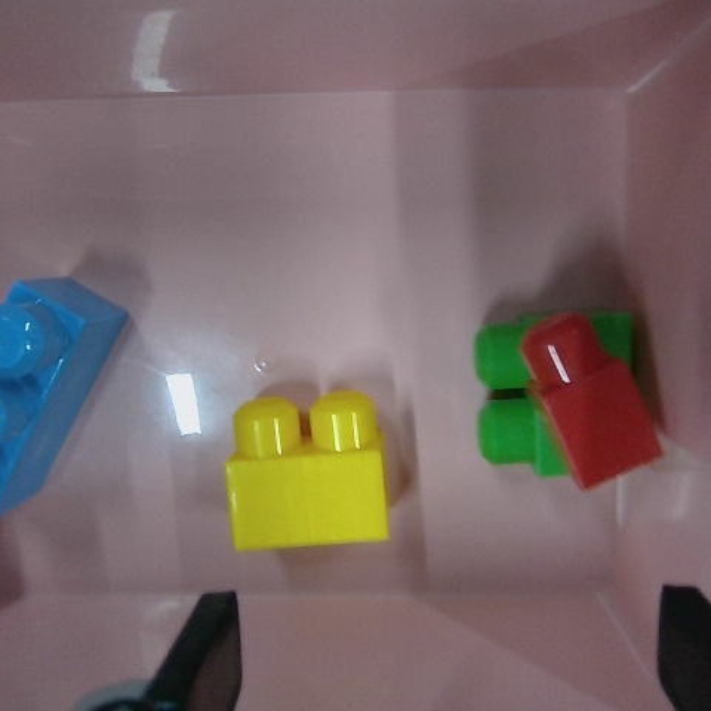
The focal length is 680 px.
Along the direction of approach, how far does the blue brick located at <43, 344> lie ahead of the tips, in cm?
8.9
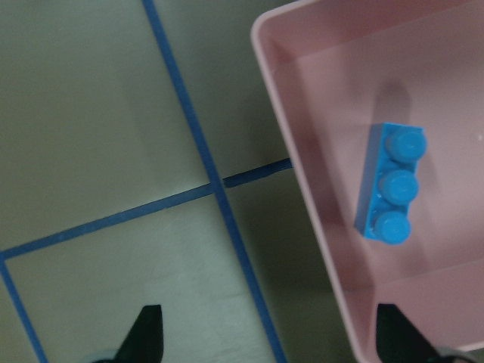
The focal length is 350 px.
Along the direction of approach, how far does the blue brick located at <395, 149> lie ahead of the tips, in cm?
13.0
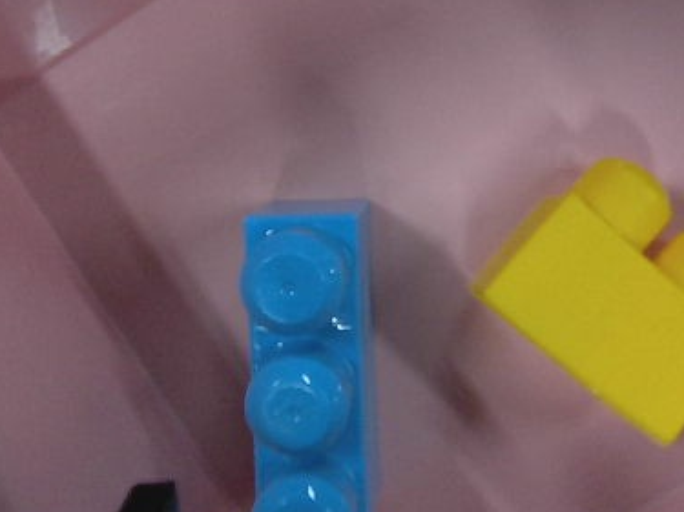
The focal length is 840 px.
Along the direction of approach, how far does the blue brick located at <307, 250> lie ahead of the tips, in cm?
6.3
